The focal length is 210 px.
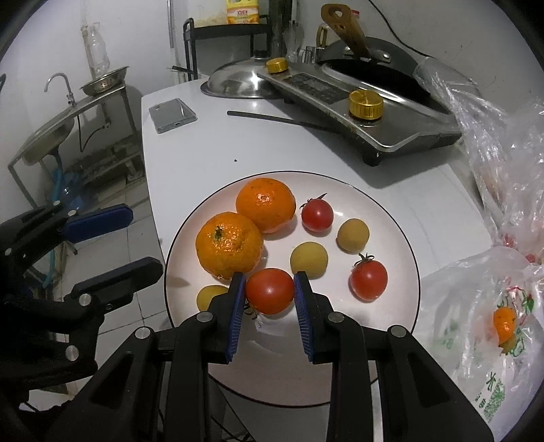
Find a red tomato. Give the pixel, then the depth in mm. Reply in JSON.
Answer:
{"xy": [269, 291], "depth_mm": 110}

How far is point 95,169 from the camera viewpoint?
1136 mm

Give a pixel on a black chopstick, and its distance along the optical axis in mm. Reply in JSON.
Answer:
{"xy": [282, 119], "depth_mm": 318}

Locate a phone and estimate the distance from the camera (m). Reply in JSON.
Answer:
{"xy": [172, 114], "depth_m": 0.336}

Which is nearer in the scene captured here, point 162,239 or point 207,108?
point 162,239

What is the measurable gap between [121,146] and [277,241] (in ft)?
5.333

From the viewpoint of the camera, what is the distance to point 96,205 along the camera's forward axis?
1.154 metres

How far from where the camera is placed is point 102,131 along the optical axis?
1038mm

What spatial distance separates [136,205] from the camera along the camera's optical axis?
116.6 centimetres

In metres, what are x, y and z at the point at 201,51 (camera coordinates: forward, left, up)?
(0.760, 0.341, 0.871)

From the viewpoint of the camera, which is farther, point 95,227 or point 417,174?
point 417,174

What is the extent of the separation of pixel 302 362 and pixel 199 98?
0.514 m

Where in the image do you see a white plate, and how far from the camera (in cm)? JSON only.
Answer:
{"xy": [401, 238], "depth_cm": 14.1}

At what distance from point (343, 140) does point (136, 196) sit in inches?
54.21

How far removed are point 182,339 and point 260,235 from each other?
8.3 centimetres

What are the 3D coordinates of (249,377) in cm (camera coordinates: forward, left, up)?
(9.6, 1.1, -8.9)

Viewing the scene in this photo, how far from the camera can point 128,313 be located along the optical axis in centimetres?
75.9

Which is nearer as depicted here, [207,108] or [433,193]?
[433,193]

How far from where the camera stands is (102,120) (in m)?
0.979

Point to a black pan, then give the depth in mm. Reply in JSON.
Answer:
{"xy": [391, 78], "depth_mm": 254}

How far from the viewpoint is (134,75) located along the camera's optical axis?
87.7 cm

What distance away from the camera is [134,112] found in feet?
3.532
